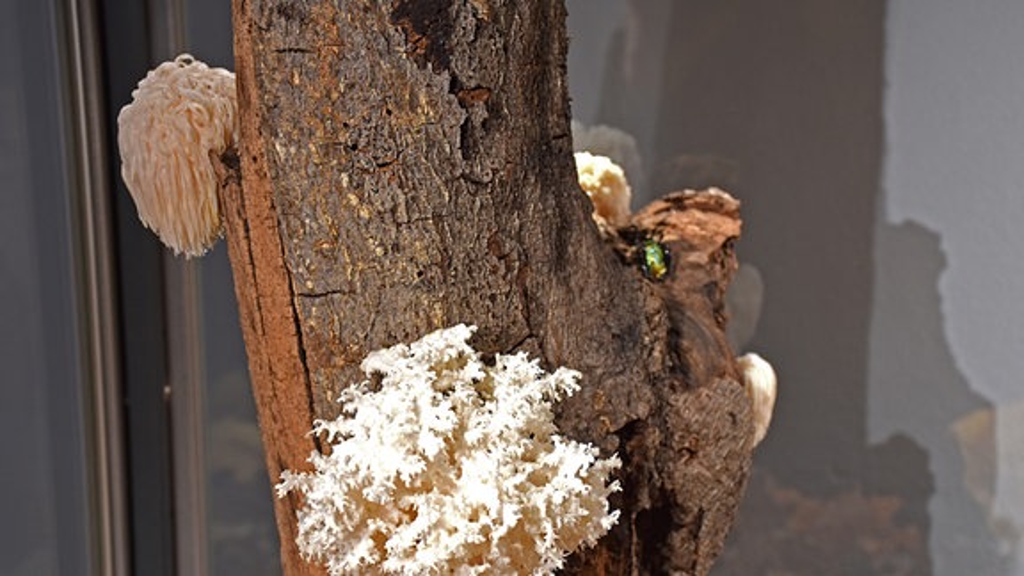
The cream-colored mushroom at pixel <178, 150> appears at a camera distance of 64.8 centimetres.
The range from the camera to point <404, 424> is 56.9 centimetres.
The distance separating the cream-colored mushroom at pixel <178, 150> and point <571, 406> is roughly 21.2 centimetres.
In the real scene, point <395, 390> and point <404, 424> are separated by 1.7 centimetres, point to point.
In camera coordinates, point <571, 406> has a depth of 63.4 centimetres.
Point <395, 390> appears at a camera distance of 57.9 centimetres.
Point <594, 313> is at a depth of 65.4 centimetres.
